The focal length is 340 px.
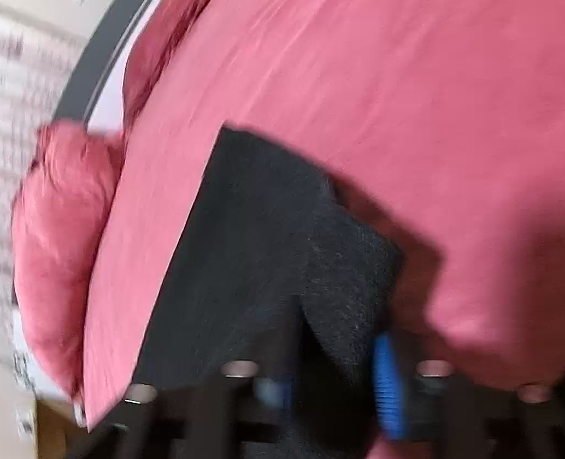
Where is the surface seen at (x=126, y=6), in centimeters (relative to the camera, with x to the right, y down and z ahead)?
(-95.1, -121.8, 143.4)

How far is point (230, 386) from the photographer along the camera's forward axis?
7.4 cm

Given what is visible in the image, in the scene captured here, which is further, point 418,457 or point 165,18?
point 165,18

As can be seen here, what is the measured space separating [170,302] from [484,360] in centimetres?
22.5

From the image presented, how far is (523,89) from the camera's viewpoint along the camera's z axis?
0.089m

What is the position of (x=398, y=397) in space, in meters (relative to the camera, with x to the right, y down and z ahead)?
(0.026, 0.041, 0.069)

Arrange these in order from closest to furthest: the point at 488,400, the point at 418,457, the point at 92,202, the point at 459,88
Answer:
the point at 488,400 < the point at 418,457 < the point at 459,88 < the point at 92,202

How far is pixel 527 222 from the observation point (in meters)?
0.081

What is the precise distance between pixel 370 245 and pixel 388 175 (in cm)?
3.8

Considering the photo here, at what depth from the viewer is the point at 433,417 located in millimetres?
62

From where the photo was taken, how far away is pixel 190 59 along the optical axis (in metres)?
0.596

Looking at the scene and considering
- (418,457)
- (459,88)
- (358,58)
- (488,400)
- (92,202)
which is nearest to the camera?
(488,400)

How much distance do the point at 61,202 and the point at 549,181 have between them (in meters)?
1.136

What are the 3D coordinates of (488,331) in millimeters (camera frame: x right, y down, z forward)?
(61, 32, 84)

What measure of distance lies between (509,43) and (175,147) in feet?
1.331

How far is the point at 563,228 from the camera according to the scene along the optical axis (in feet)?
0.232

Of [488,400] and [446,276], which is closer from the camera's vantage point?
[488,400]

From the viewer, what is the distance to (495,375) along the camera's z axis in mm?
78

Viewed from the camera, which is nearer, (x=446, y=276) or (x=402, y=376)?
(x=402, y=376)

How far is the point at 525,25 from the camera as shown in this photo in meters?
0.089

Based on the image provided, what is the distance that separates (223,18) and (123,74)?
1.286 meters

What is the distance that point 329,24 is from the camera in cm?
20.5

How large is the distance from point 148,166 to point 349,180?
496mm
